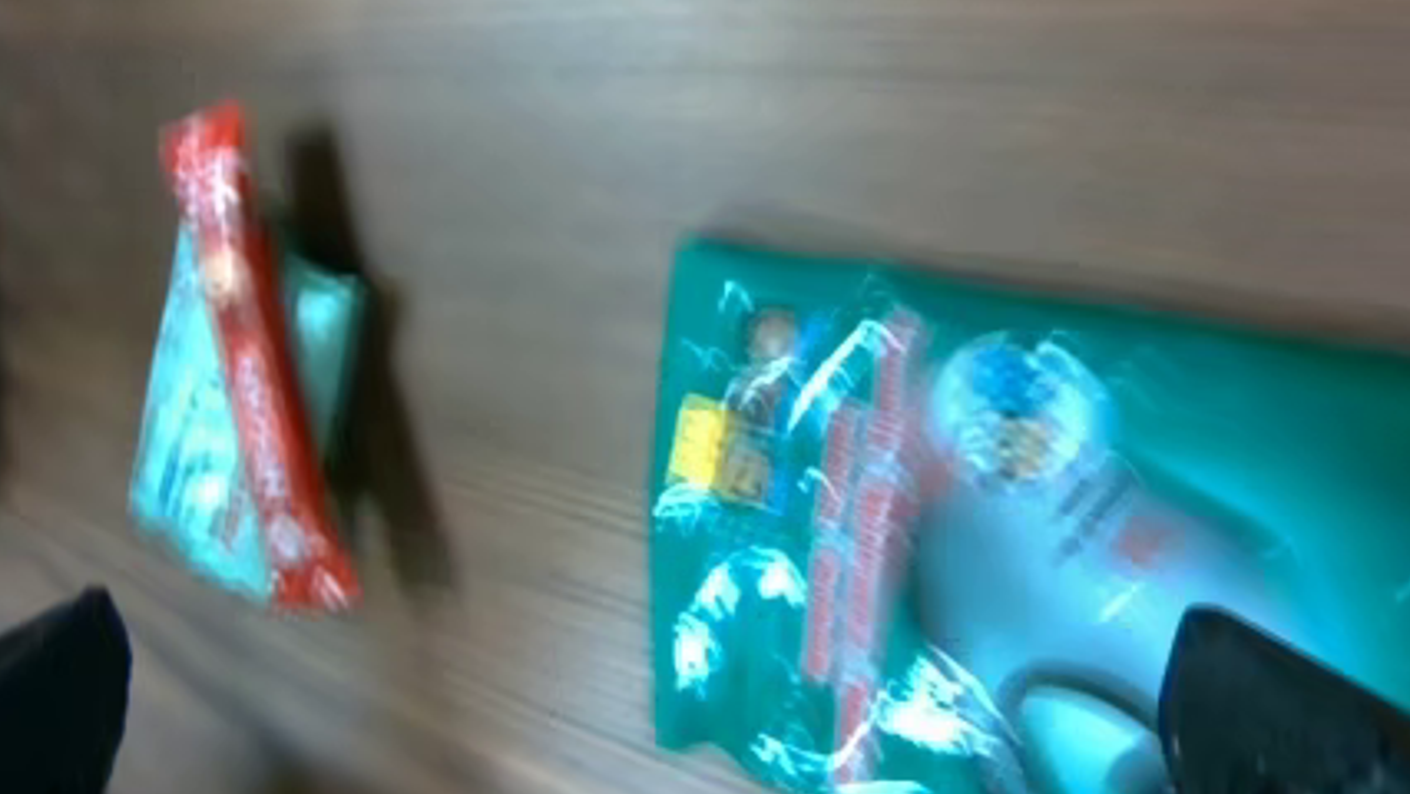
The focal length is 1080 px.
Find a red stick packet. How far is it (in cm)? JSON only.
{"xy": [203, 143], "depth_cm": 33.3}
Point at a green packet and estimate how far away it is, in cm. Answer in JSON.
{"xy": [974, 474], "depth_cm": 22.9}
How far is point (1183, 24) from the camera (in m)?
0.212
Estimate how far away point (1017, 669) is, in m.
0.226
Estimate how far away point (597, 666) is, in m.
0.310
